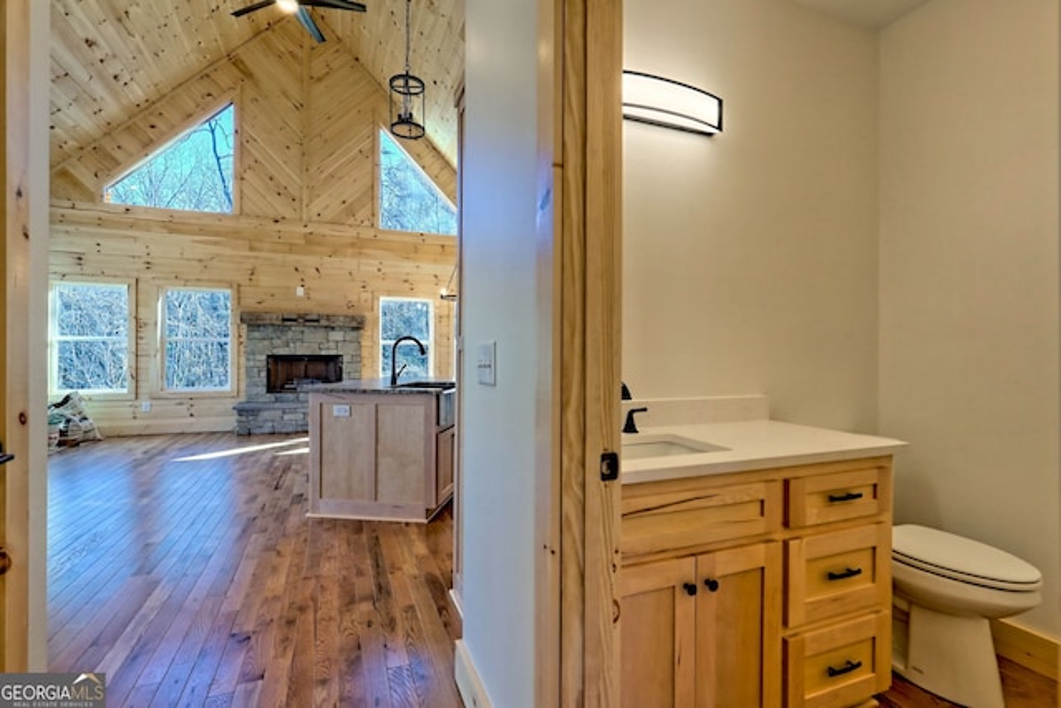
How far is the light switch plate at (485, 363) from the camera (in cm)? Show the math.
Edge pixels: (489, 341), (488, 386)
Actual size ≈ 12.8 cm
Size in pixels = sqrt((489 - 488)^2 + (386 - 341)^2) = 45 px
Focal length ≈ 470 px
Distance from the camera = focal length * actual size / size in pixels = 470 * 12.8 / 45 = 133.7 cm
